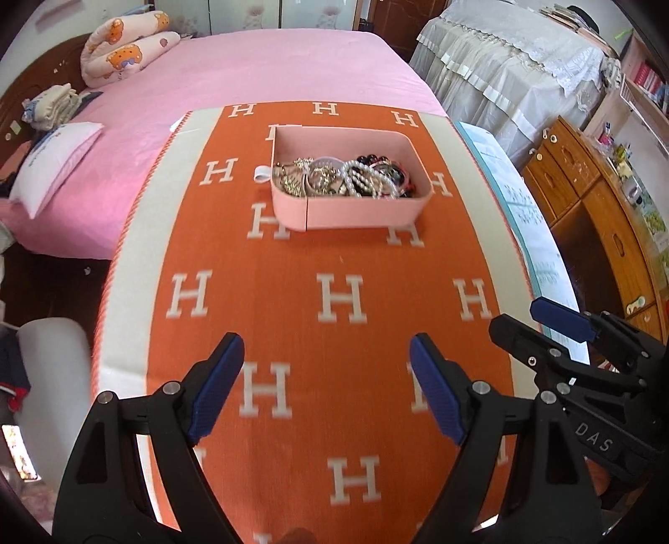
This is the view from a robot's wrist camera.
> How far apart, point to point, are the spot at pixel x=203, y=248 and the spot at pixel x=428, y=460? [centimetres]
30.7 cm.
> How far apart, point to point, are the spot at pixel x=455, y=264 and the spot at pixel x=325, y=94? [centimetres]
68.5 cm.
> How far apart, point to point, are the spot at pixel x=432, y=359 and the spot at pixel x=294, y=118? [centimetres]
41.2 cm.
